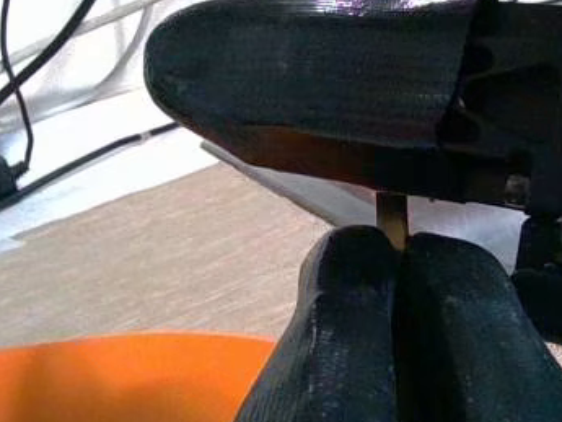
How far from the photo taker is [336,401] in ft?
0.199

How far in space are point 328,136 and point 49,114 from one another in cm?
48.4

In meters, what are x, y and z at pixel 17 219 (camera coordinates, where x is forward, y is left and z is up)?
(0.453, 0.174, -0.006)

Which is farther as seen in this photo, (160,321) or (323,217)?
(323,217)

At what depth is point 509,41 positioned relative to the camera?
0.279ft

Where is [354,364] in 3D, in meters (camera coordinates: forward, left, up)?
(0.067, -0.008, -0.016)

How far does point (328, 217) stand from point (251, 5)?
0.898 ft

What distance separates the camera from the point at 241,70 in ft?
0.325

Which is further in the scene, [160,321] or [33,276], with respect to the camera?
[33,276]

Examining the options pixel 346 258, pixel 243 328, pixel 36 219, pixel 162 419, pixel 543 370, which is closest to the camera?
pixel 543 370

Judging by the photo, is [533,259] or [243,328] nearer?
[533,259]

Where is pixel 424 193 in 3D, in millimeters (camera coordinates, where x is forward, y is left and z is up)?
(99, -22, 3)

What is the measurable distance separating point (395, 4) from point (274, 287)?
232mm

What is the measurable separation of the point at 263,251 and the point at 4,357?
0.129 metres

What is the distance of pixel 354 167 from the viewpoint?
0.101 m

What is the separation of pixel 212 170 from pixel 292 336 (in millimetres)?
393

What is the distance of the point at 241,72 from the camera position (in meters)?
0.099

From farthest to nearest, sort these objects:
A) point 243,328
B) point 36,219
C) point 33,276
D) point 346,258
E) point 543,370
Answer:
point 36,219 → point 33,276 → point 243,328 → point 346,258 → point 543,370

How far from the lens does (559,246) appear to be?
0.085 meters

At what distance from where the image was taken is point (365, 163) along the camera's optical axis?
0.100 metres

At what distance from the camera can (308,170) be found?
108 millimetres

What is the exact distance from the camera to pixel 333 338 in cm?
7.3
